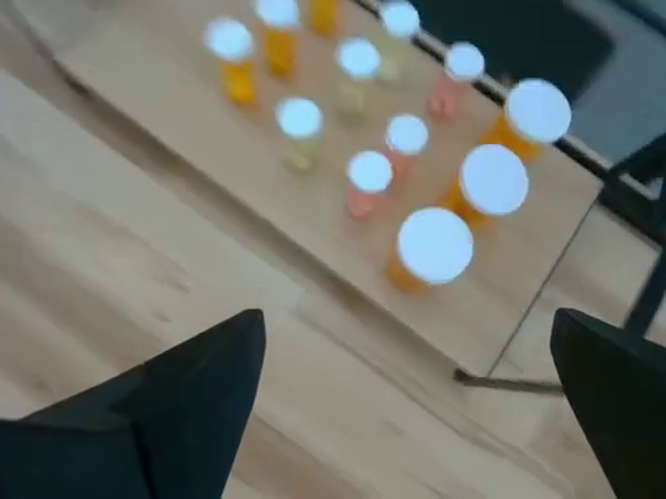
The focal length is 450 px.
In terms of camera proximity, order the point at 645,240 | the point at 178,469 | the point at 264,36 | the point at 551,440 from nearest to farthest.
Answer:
the point at 178,469 < the point at 264,36 < the point at 551,440 < the point at 645,240

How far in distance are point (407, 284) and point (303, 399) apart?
0.123 metres

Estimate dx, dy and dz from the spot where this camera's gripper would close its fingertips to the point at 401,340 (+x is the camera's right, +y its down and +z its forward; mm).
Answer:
(37, 55, 252)

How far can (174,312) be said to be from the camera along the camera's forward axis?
35.2 cm

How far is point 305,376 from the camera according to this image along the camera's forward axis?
0.348 metres

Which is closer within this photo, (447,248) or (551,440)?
(447,248)

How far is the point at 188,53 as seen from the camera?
0.355 m

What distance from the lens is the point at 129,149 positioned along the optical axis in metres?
0.381

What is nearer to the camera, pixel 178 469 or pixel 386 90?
pixel 178 469

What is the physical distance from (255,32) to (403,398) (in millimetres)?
315

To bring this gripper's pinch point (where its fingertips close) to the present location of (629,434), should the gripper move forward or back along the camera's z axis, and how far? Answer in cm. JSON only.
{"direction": "back", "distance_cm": 3.3}

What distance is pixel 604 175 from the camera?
1.295 ft

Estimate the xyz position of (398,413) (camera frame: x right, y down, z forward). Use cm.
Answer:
(5.2, 12.9, 34.5)

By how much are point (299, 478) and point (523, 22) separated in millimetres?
501

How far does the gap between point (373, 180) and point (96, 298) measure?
0.231 meters

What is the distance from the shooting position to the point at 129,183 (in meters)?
0.374

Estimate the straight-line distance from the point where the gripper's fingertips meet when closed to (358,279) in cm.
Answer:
21.5

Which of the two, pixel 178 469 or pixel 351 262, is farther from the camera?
pixel 351 262

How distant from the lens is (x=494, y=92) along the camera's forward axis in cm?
38.2

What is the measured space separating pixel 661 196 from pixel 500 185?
0.215 m

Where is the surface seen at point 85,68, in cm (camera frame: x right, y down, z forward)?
(-18.1, -13.3, 34.3)

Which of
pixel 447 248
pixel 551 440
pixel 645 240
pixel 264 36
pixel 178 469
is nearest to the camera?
pixel 178 469

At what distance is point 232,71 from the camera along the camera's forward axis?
303 millimetres

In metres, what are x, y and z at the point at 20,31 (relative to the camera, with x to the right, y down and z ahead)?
(-0.261, -0.183, 0.395)

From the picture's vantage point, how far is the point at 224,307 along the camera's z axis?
356mm

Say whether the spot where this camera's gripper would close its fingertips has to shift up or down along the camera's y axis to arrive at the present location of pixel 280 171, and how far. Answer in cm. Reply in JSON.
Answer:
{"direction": "up", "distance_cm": 7.8}

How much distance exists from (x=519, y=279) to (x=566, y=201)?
8.2cm
